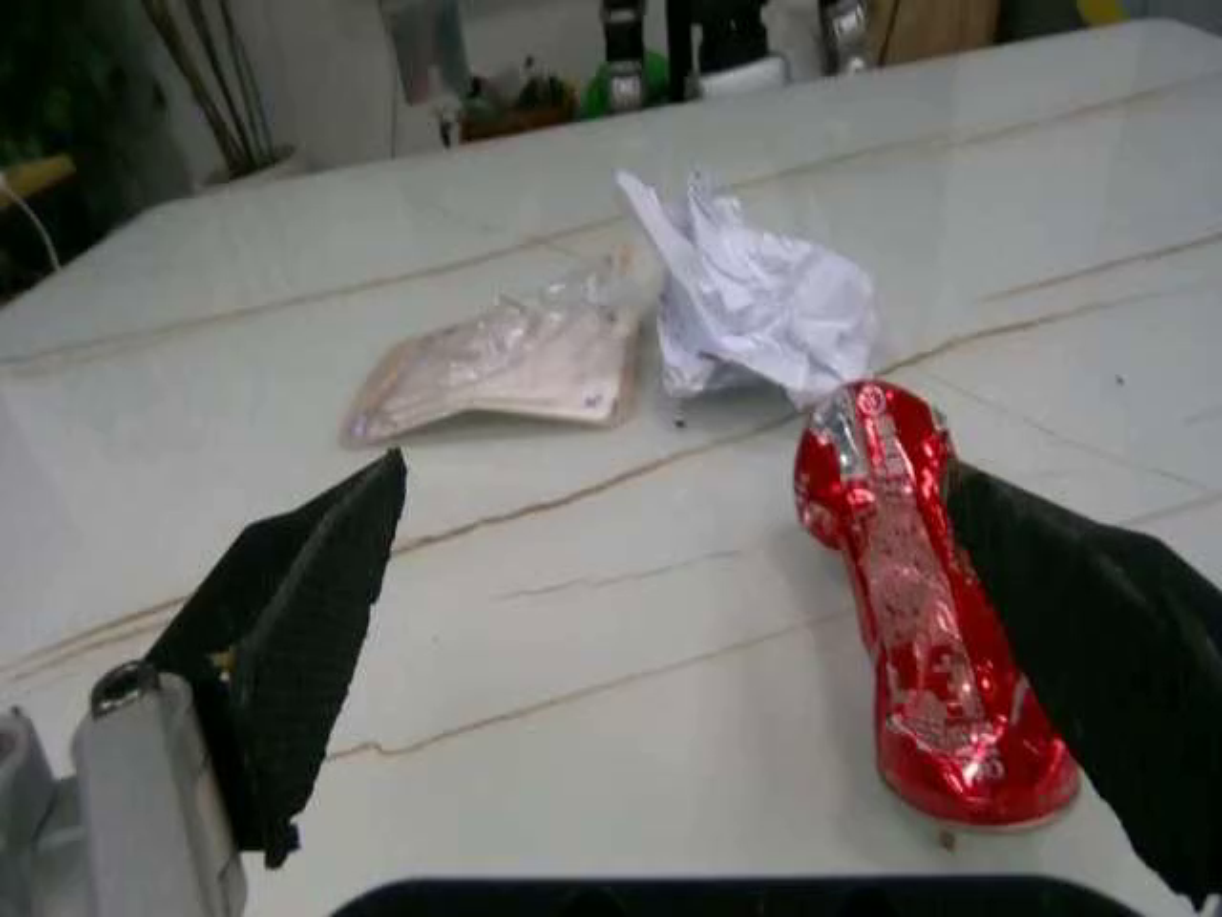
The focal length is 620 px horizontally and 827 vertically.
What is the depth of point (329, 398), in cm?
41.6
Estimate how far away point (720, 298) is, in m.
0.324
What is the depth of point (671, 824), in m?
0.200
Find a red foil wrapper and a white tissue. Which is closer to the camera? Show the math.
Red foil wrapper: at (969, 746), depth ≈ 15.8 cm
White tissue: at (774, 306), depth ≈ 33.2 cm
Comparison: 15.8 < 33.2
Closer to the camera: red foil wrapper
